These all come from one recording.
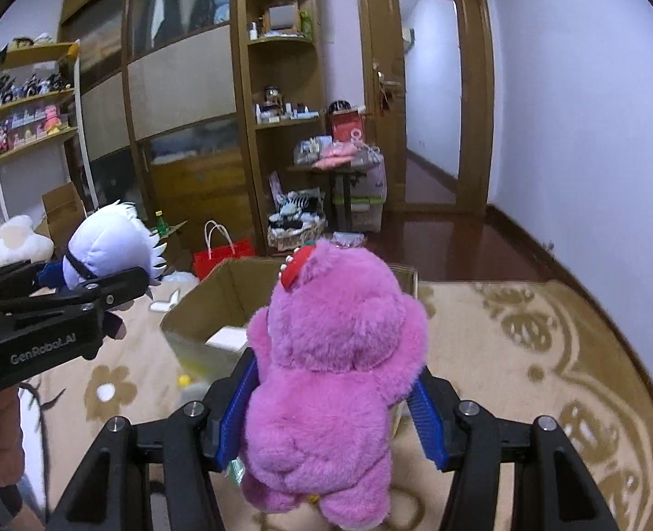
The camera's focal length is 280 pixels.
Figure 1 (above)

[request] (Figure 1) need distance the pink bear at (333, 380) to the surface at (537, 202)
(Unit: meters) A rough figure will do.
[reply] 1.8 metres
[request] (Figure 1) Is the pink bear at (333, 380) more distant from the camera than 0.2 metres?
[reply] no
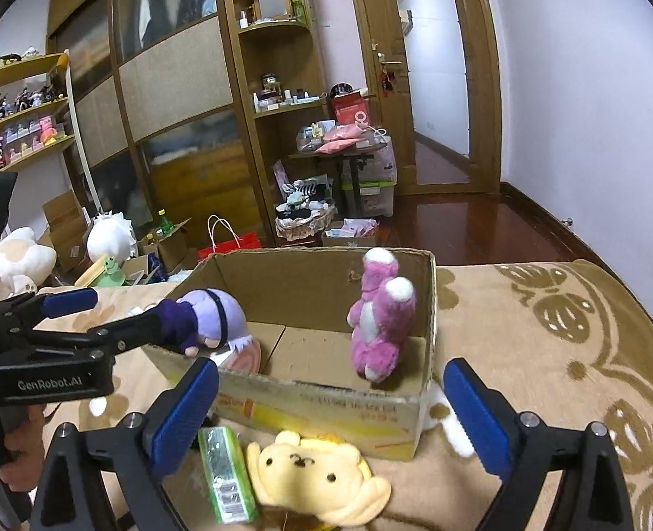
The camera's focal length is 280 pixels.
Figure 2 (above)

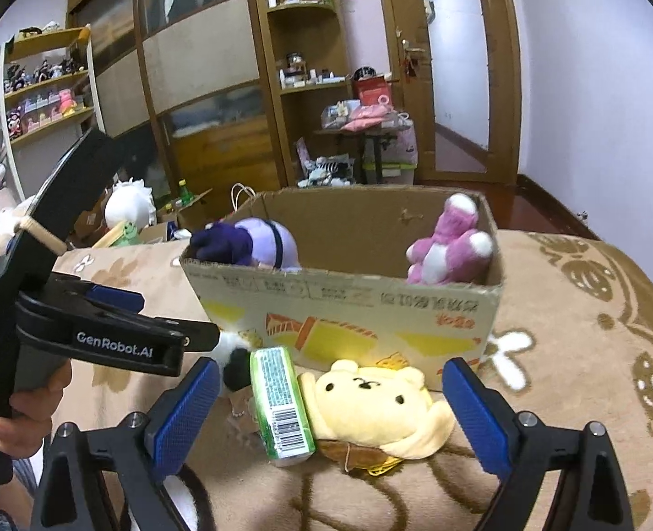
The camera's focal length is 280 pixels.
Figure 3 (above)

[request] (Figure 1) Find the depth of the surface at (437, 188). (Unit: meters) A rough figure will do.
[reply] 1.9 metres
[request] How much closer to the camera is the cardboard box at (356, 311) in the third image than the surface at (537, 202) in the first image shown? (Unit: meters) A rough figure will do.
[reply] 1.1 metres
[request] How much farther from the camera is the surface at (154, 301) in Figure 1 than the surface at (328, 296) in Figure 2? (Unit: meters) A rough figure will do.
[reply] 0.2 metres
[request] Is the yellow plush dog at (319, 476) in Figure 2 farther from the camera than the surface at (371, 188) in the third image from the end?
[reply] no
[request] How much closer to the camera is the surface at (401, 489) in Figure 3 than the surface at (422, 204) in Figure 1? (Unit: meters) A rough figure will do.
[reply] 1.8 metres
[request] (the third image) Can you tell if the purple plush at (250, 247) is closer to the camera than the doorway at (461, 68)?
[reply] yes
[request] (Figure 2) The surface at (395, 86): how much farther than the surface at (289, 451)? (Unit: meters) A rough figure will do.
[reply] 1.3 metres
